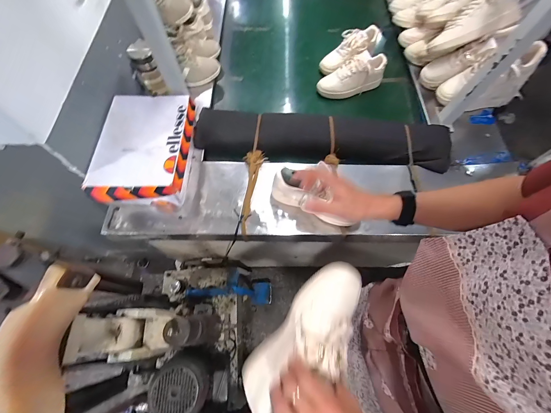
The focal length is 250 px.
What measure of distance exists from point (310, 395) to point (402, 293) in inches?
7.84

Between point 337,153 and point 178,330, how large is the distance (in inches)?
25.55

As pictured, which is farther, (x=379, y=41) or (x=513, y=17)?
(x=379, y=41)

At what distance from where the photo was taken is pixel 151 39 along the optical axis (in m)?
0.587

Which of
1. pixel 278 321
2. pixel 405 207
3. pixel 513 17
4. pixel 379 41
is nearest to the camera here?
pixel 405 207

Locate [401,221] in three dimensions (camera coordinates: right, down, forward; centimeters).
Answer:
(21.7, 2.5, 43.0)

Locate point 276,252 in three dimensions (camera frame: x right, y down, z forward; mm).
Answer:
(5, 213, 1151)

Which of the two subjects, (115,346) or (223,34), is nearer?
(115,346)

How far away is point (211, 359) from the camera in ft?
2.840

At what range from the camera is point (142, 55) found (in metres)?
0.683

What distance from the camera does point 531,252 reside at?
21.6cm

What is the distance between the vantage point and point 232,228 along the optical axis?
0.680 metres

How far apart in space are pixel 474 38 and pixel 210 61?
83.5 cm

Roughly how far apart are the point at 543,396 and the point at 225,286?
979 millimetres

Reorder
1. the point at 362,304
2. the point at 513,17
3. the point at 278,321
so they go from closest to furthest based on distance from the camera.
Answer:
the point at 362,304 < the point at 513,17 < the point at 278,321

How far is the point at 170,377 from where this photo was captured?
74.5cm

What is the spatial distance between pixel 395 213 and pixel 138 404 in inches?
49.41

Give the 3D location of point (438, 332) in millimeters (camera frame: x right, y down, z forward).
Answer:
(201, 156, 307)

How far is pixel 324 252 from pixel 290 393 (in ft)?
2.863

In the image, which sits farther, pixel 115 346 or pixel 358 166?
pixel 358 166

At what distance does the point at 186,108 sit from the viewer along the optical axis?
0.706m

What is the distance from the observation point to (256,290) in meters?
1.261

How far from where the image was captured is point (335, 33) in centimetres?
102.2
